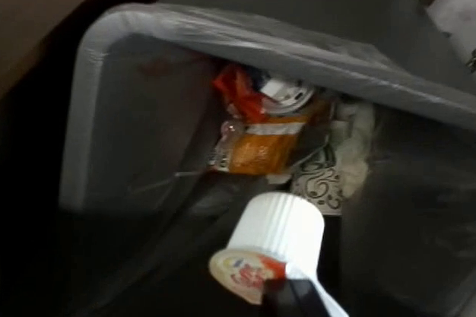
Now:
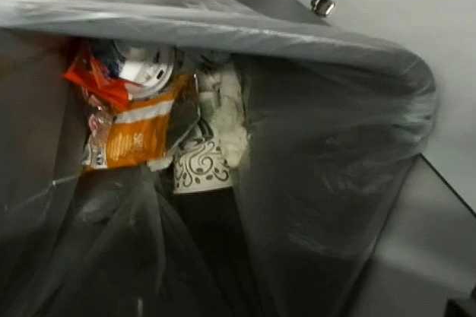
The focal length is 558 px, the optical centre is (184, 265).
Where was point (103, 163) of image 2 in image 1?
[225, 166]
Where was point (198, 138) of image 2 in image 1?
[320, 163]
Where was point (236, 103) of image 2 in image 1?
[365, 138]
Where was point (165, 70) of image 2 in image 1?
[304, 93]
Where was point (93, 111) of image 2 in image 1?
[229, 118]
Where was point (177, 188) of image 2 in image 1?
hidden
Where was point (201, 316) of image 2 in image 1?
out of view
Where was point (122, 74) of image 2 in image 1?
[264, 89]
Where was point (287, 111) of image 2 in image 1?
[409, 158]
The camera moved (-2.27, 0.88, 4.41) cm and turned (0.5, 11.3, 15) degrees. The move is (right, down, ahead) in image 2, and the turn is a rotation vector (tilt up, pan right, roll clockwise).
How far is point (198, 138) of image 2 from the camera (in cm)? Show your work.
In image 1: (320, 163)
Lens distortion: small
With the camera's turn undone = (320, 163) rotated by (-0.5, -11.3, -15) degrees = (179, 153)
Parallax in x = 179 − 198 = -19 px
Pixels from centre = 179 − 184 = -5 px
Depth = (focal length × move right − pixels from centre × move ahead) ÷ parallax = (558 × (-2.27) − (-5) × 4.41) ÷ (-19) = (-1266.66 − (-22.05)) ÷ (-19) = -1244.61 ÷ (-19) = 65.5 cm
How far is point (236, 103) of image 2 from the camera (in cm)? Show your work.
In image 1: (365, 138)
Lens distortion: small
With the camera's turn undone = (365, 138) rotated by (-0.5, -11.3, -15) degrees = (214, 121)
Parallax in x = 214 − 236 = -22 px
Pixels from centre = 214 − 184 = 30 px
Depth = (focal length × move right − pixels from centre × move ahead) ÷ parallax = (558 × (-2.27) − 30 × 4.41) ÷ (-22) = (-1266.66 − 132.3) ÷ (-22) = -1398.96 ÷ (-22) = 63.6 cm
